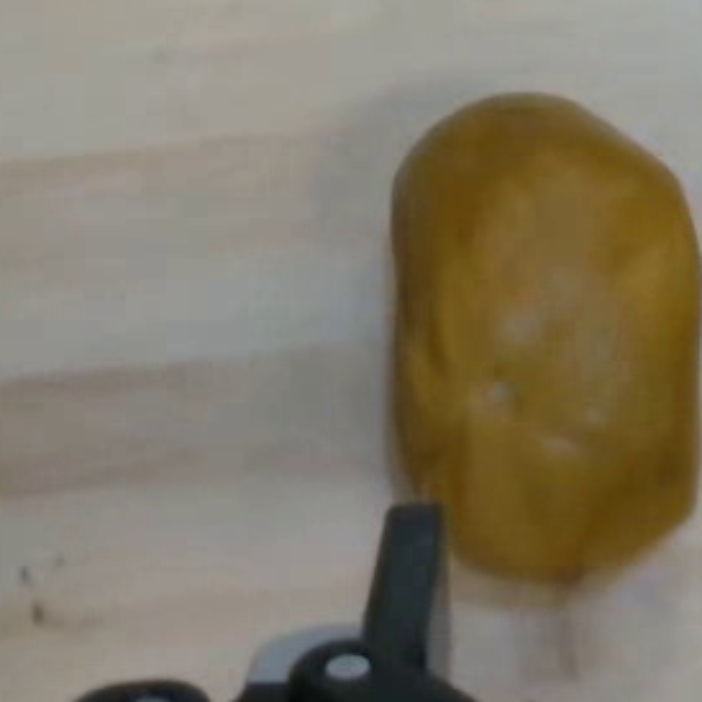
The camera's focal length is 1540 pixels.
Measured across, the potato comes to 2 inches.
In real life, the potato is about 4 inches long.
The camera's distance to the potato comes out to 11 inches.
